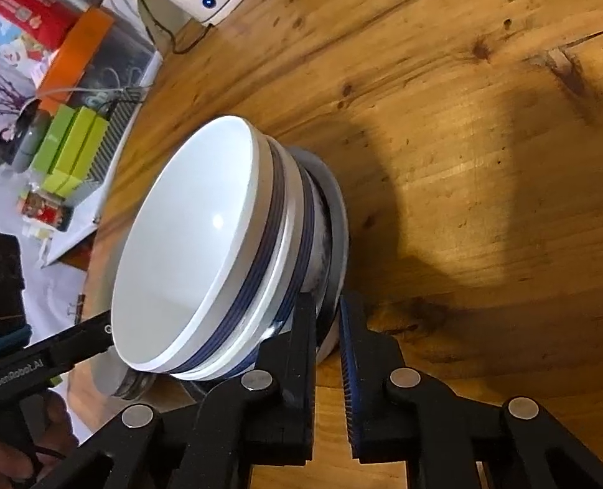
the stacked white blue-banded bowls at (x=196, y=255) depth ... 7.6 inches
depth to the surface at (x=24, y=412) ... 6.8 inches
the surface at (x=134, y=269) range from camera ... 7.1 inches
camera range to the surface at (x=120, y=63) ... 29.8 inches
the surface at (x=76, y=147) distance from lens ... 25.9 inches
